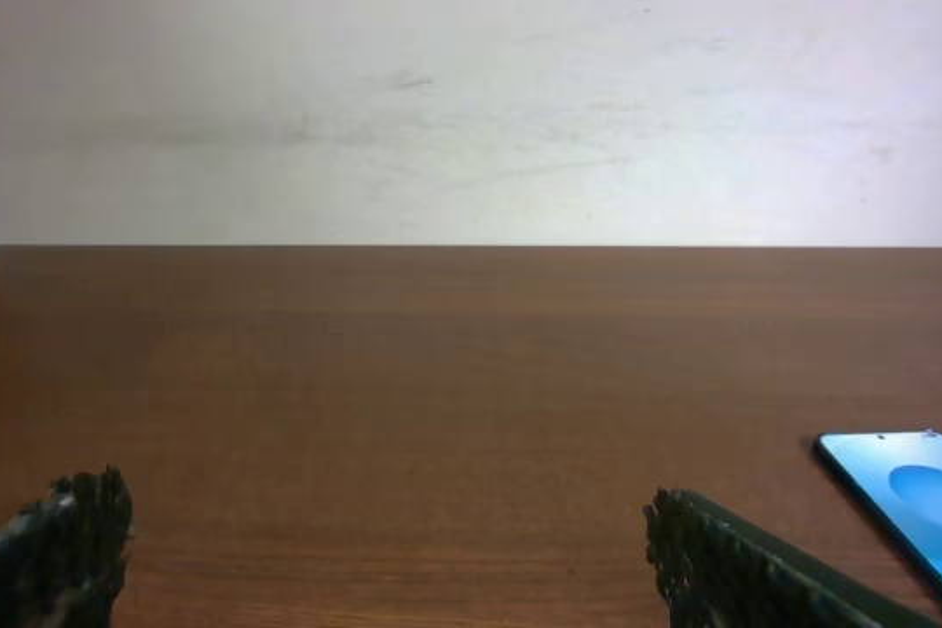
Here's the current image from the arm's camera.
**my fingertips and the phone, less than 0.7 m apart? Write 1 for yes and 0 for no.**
1

